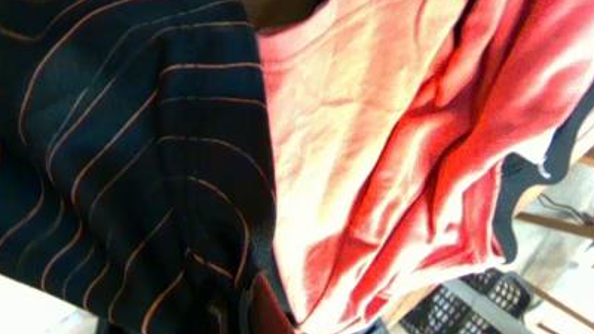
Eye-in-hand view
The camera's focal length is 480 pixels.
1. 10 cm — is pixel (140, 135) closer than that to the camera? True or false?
false
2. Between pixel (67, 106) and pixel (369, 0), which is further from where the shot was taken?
pixel (369, 0)
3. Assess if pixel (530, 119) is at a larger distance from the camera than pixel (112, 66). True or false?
true
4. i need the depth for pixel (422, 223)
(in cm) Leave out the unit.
34
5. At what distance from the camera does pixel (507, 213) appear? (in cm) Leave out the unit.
40
